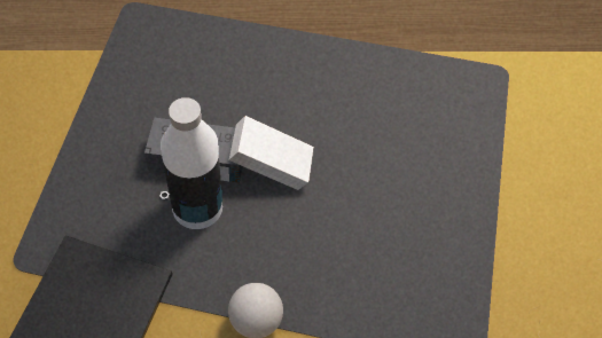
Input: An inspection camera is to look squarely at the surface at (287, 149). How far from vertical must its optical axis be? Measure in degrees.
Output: 29°
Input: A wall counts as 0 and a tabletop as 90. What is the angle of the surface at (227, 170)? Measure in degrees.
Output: 0°
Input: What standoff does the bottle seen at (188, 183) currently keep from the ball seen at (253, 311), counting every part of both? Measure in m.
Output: 0.10 m
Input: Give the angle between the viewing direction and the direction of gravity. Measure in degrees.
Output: 32°
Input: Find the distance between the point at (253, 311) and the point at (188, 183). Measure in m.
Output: 0.15 m
